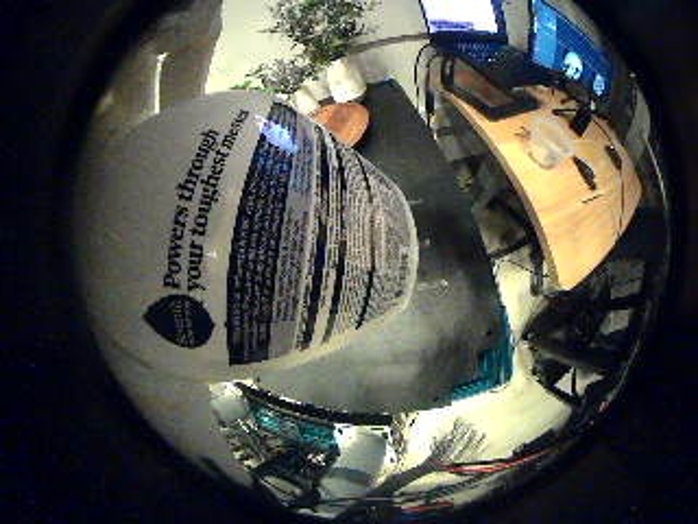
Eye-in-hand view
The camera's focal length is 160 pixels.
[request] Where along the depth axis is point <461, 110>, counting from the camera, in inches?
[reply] It's roughly 14.9 in from the lens.
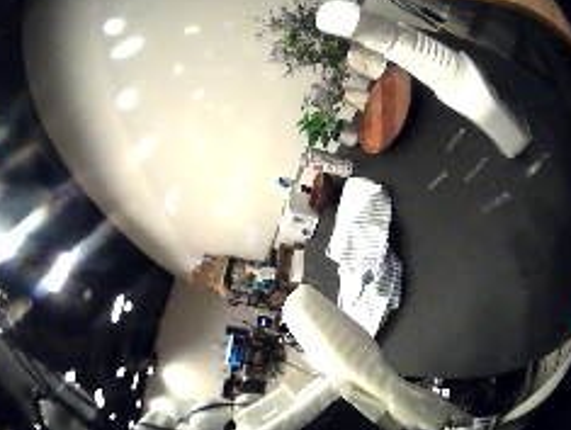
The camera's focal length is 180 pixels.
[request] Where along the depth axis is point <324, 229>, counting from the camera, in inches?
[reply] It's roughly 34.2 in from the lens.
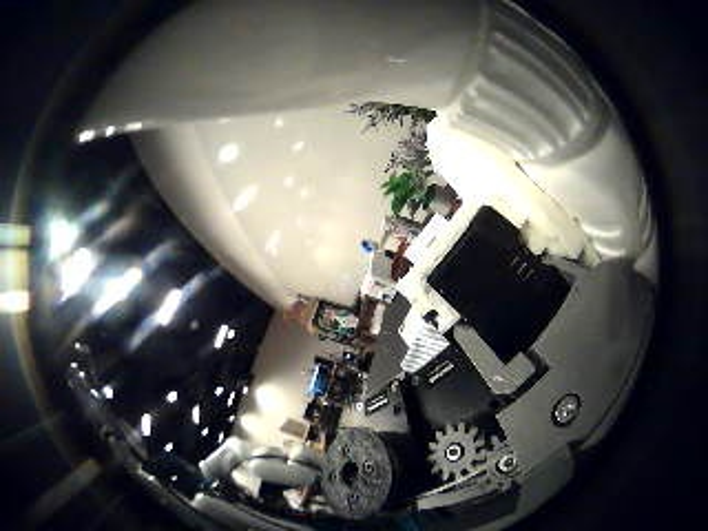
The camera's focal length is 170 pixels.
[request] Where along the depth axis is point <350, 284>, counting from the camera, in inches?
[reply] It's roughly 70.5 in from the lens.
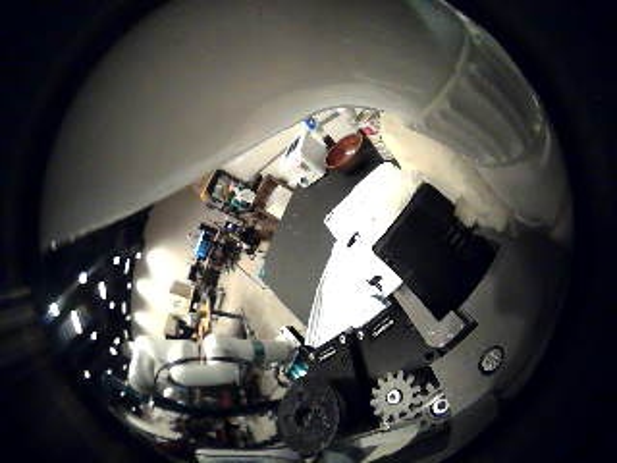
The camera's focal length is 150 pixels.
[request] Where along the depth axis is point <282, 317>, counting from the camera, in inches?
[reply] It's roughly 63.5 in from the lens.
